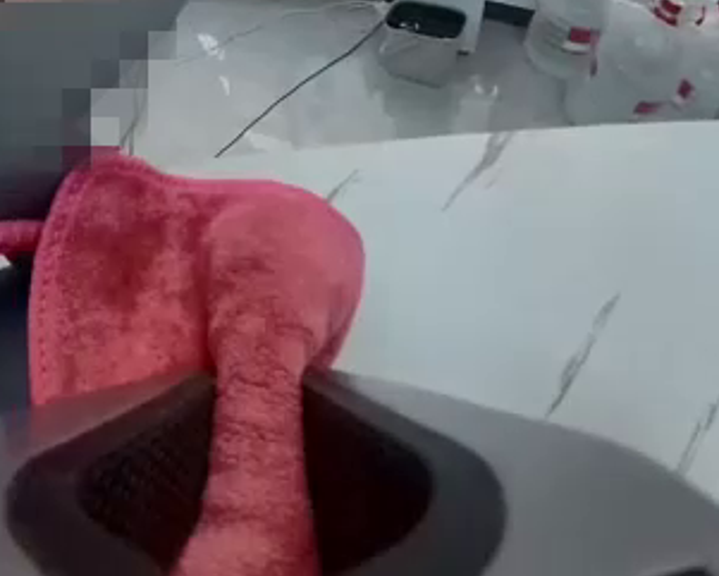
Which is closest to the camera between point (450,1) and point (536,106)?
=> Point (450,1)
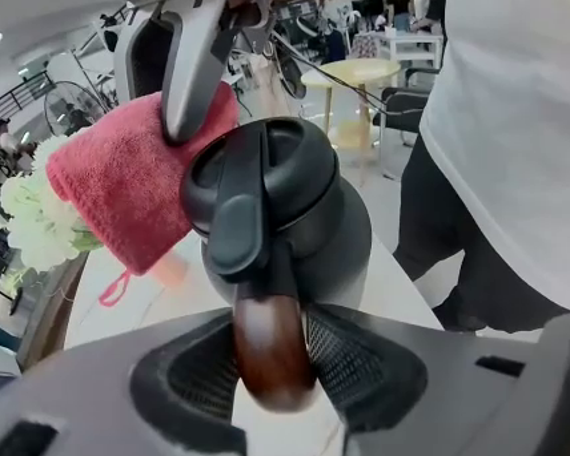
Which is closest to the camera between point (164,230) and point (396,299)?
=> Point (164,230)
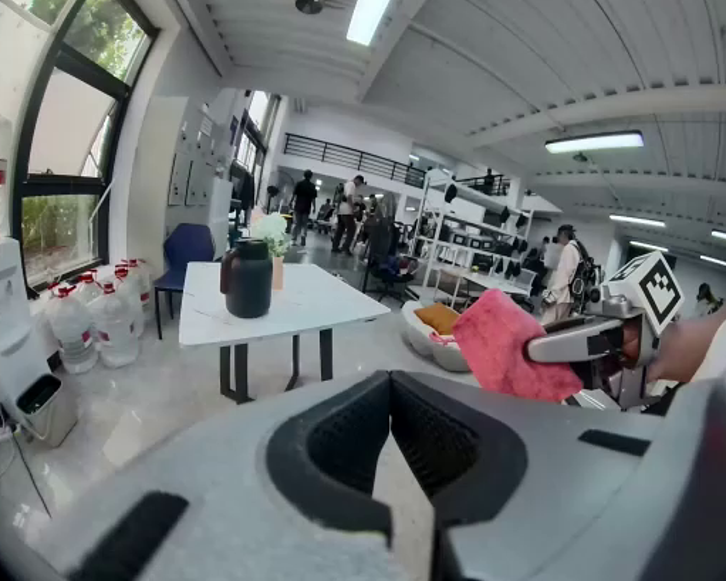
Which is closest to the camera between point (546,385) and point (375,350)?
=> Point (546,385)
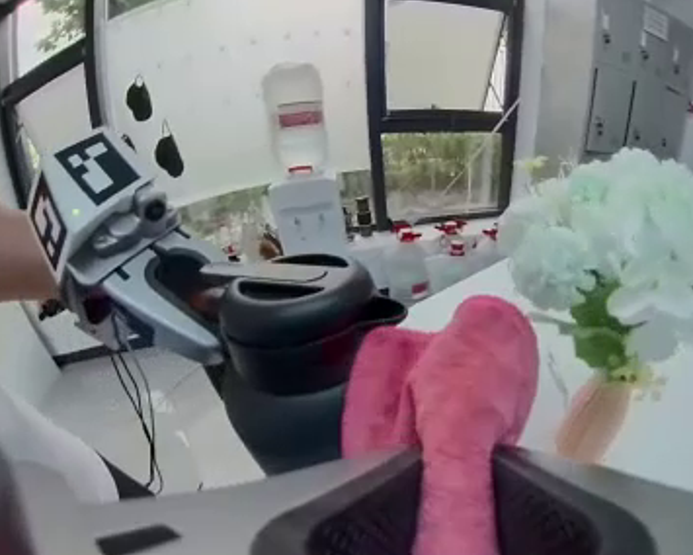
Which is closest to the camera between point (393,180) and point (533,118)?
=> Point (533,118)
